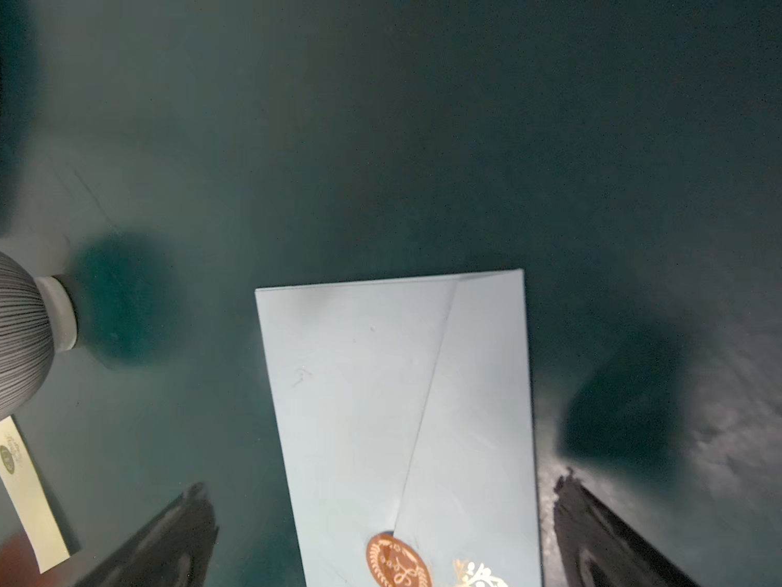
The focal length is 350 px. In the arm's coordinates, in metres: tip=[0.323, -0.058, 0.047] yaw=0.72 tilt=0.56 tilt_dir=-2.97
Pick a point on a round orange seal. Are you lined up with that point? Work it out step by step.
Round orange seal: at (398, 568)
Where the gripper would land: (426, 439)
Error right in the picture ≈ -0.011 m
Error up in the picture ≈ -0.058 m
Picture right, in the arm's axes = (cos(yaw), sin(yaw)) = (cos(0.72), sin(0.72)) = (0.752, 0.659)
Picture up, in the arm's axes = (-sin(yaw), cos(yaw)) = (-0.659, 0.752)
Move = error right · picture right + error up · picture up = -0.011 · (0.752, 0.659) + (-0.058) · (-0.659, 0.752) = (0.030, -0.051) m
Target = tip + move = (0.323, -0.058) + (0.030, -0.051) = (0.353, -0.109) m
Length of the move = √(0.030² + (-0.051)²) = 0.059 m
Lined up (within 0.02 m)? 0.059 ≥ 0.02, so no
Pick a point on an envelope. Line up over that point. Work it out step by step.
Envelope: at (398, 360)
Where the gripper would land: (426, 439)
Error right in the picture ≈ -0.012 m
Error up in the picture ≈ 0.026 m
Picture right, in the arm's axes = (cos(yaw), sin(yaw)) = (cos(0.72), sin(0.72)) = (0.752, 0.659)
Picture up, in the arm's axes = (-sin(yaw), cos(yaw)) = (-0.659, 0.752)
Move = error right · picture right + error up · picture up = -0.012 · (0.752, 0.659) + 0.026 · (-0.659, 0.752) = (-0.026, 0.012) m
Target = tip + move = (0.323, -0.058) + (-0.026, 0.012) = (0.297, -0.046) m
Length of the move = √((-0.026)² + 0.012²) = 0.029 m
Lined up already (within 0.02 m)? 0.029 ≥ 0.02, so no
